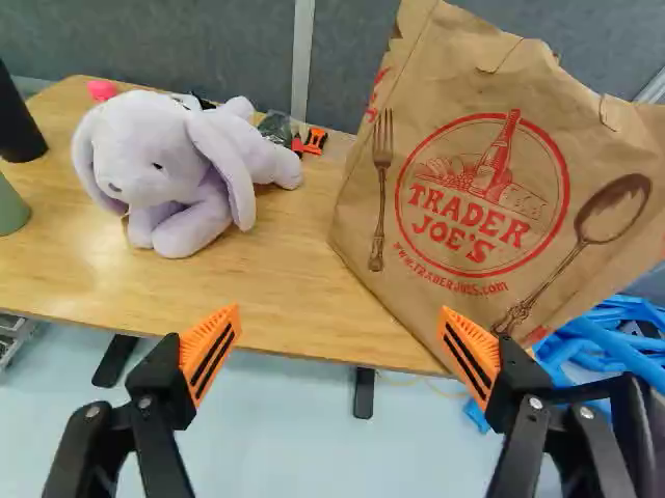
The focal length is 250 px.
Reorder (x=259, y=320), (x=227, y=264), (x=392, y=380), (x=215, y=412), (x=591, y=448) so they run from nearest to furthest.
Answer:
(x=591, y=448), (x=259, y=320), (x=227, y=264), (x=215, y=412), (x=392, y=380)

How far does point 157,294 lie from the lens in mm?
322

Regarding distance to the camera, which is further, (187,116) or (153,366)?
(187,116)

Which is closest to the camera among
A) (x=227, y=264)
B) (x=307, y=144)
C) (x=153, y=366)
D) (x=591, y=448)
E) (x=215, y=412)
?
(x=591, y=448)

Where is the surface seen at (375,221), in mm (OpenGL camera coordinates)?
(47, 54, -355)

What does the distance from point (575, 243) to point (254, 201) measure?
1.194 ft

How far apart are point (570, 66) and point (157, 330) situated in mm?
971

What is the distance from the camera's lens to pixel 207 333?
0.142 meters

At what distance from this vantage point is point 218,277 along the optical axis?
1.160 ft

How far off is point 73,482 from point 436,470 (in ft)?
3.617

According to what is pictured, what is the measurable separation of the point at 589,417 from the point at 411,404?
1.019 metres

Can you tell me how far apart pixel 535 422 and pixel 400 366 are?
0.814 feet

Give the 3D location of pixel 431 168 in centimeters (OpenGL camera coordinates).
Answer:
(11.1, 11.3, -30.8)

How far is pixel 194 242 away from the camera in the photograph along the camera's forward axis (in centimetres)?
35.2

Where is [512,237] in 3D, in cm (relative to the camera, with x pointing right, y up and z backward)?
(18.4, 2.4, -26.6)

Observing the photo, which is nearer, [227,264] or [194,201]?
[194,201]

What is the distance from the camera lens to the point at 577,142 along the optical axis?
0.712ft

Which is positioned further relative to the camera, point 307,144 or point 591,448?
point 307,144

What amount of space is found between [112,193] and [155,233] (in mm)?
80

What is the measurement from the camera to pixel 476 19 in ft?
0.802

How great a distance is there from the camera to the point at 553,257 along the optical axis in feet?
0.801

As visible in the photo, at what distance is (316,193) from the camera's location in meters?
0.508

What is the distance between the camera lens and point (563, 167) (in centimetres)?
22.9
